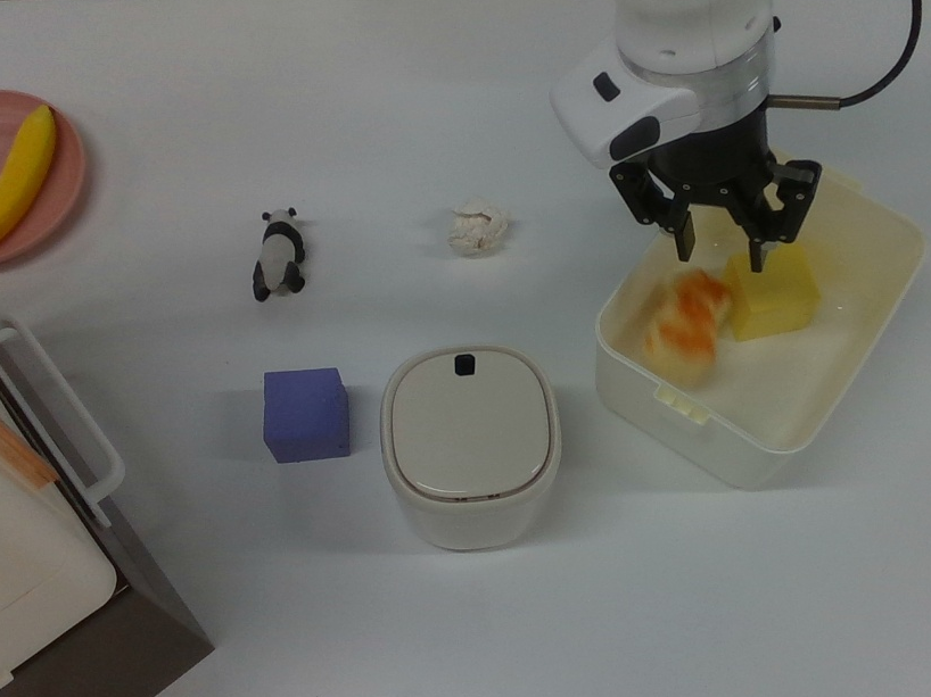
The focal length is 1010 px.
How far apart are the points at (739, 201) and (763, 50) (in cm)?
12.8
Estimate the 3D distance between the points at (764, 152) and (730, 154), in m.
0.037
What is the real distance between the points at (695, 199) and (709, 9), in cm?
19.1
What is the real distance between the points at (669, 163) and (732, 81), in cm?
8.2
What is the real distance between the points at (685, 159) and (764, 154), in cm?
5.7
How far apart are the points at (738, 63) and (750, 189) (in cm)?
12.8
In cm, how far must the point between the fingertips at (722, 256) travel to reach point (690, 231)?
3.1
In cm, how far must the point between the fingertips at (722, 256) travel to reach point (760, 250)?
3.9
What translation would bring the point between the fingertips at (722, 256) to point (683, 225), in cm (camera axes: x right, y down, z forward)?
-3.2, -2.0, -2.3
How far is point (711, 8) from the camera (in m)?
0.517
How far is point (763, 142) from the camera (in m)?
0.631
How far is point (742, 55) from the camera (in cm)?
54.7
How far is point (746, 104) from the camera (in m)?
0.578
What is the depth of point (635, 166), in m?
0.695
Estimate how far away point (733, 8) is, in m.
0.525
